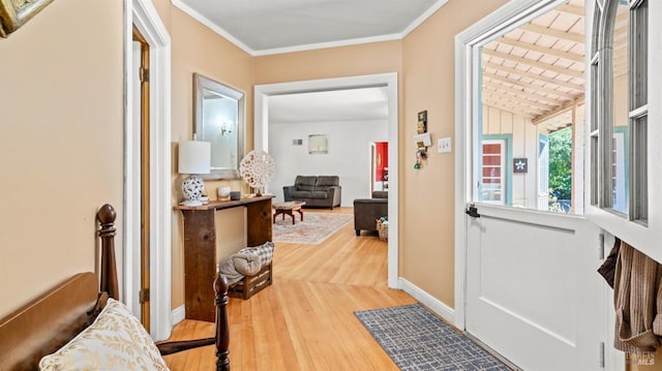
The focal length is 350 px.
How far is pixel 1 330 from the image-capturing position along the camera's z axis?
0.66 metres

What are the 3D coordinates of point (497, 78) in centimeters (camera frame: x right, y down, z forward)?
(110, -71, 233)

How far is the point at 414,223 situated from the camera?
3121 millimetres

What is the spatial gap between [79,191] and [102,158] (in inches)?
9.0

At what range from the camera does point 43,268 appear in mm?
935

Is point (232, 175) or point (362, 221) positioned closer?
point (232, 175)

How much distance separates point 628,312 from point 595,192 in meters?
0.49

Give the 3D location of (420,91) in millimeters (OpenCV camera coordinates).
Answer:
(758, -798, 2980)

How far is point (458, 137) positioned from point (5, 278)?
237cm

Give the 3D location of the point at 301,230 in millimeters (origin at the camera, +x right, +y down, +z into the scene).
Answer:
(-538, 831, 6422)

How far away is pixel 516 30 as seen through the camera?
83.7 inches

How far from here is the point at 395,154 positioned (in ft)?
10.8

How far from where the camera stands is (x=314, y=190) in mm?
9727

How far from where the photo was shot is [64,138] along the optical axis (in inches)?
40.8

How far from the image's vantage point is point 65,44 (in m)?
1.04

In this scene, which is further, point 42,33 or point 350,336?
point 350,336

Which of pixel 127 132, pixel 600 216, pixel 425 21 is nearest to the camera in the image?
pixel 600 216

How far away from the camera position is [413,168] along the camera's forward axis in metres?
3.13

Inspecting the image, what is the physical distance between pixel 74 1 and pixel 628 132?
1.72 m

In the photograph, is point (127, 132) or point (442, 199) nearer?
point (127, 132)

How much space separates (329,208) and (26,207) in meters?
8.92

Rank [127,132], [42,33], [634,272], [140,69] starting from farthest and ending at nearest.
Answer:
[140,69], [127,132], [634,272], [42,33]

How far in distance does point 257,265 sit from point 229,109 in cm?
144
